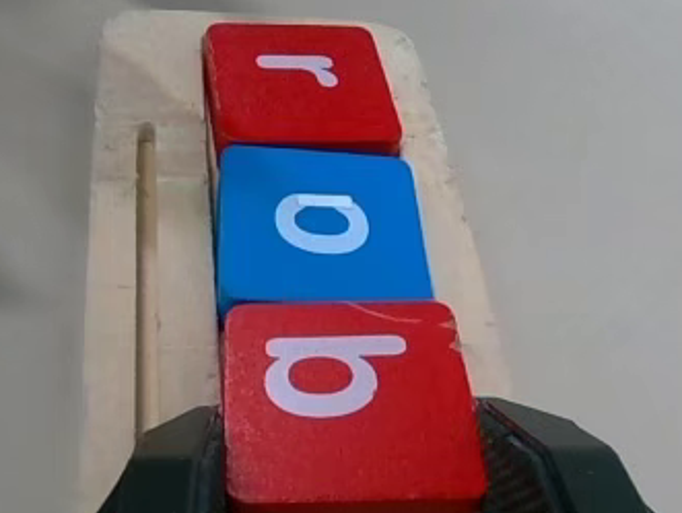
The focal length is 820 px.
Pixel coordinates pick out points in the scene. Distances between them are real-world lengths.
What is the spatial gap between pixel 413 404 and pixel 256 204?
1.49 inches

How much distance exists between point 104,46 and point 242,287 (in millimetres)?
69

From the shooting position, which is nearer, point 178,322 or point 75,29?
point 178,322

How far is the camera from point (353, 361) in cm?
9.7

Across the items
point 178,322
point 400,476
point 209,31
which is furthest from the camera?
point 209,31

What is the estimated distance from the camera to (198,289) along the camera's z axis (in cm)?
12.0

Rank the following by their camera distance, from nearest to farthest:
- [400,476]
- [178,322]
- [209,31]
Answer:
[400,476] → [178,322] → [209,31]

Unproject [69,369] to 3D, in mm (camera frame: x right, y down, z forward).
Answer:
(-37, 16, 108)

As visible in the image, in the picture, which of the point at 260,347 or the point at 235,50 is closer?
the point at 260,347

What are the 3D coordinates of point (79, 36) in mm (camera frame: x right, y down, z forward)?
(-49, -41, 154)

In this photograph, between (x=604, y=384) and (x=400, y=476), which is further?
(x=604, y=384)

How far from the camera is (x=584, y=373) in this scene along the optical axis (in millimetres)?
123

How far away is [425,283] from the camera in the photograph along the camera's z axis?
0.357 ft

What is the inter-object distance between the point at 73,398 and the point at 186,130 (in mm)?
53

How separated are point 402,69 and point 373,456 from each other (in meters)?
0.092

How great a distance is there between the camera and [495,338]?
0.124m

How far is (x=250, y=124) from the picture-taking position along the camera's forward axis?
130mm

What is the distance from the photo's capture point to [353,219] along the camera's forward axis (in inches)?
4.53

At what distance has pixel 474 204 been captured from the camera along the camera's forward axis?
14.1 centimetres

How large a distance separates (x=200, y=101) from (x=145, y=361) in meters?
0.053

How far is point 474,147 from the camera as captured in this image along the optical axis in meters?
0.150

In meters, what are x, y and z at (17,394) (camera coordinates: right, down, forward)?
(-0.043, 0.018, 0.104)
